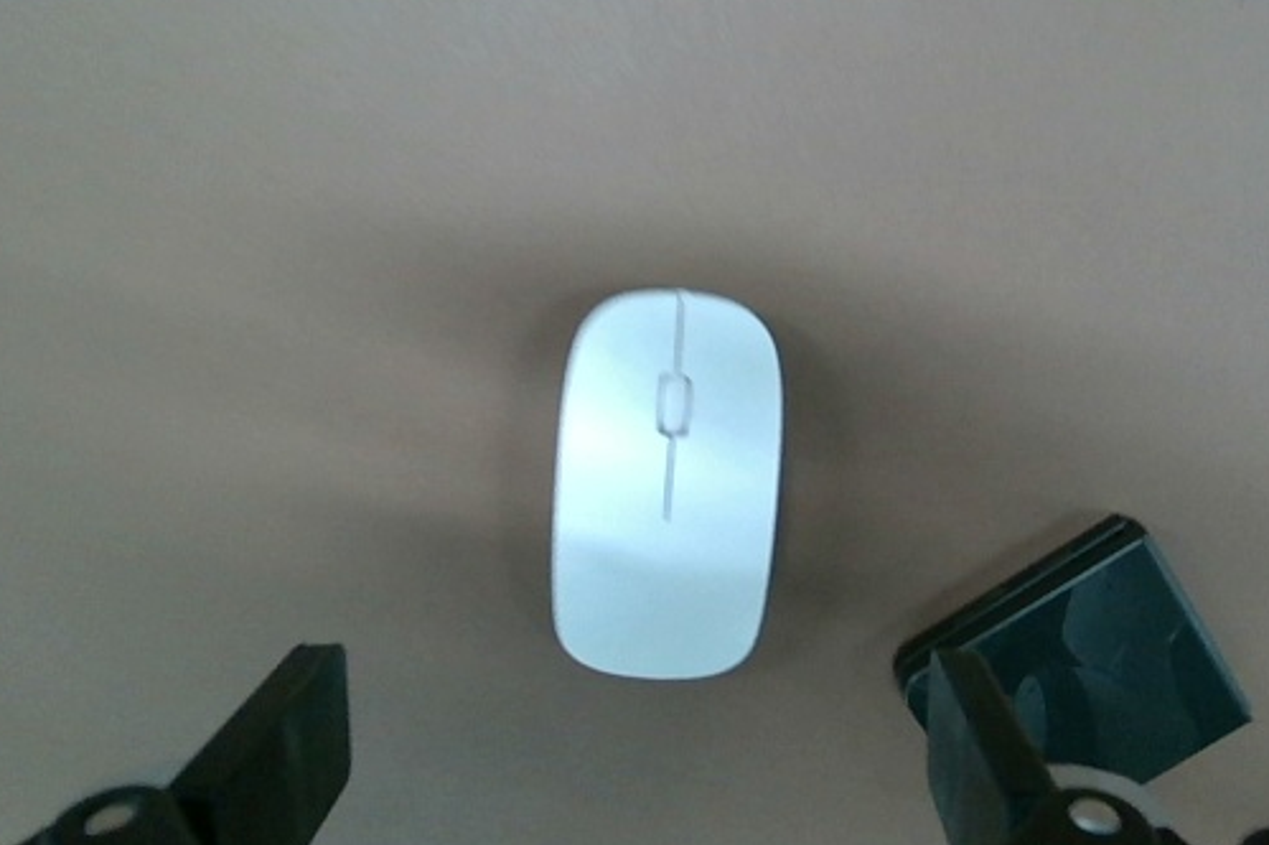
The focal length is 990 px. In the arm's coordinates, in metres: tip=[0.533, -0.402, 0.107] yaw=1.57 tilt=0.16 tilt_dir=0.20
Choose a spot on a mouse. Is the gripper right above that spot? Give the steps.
Mouse: at (675, 383)
Going straight down, the gripper lands at: (650, 447)
Gap right in the picture ≈ 0.007 m
Gap up in the picture ≈ 0.016 m
Picture right, in the arm's axes = (cos(yaw), sin(yaw)) = (cos(1.57), sin(1.57)) = (0.001, 1.000)
Picture up, in the arm's axes = (-sin(yaw), cos(yaw)) = (-1.000, 0.001)
Move = gap right × picture right + gap up × picture up = 0.007 × (0.001, 1.000) + 0.016 × (-1.000, 0.001) = (-0.016, 0.007) m
New position = tip + move = (0.533, -0.402) + (-0.016, 0.007) = (0.517, -0.395) m
Distance to move = √((-0.016)² + 0.007²) = 0.017 m
Lined up (within 0.02 m)? 0.017 < 0.02, so yes
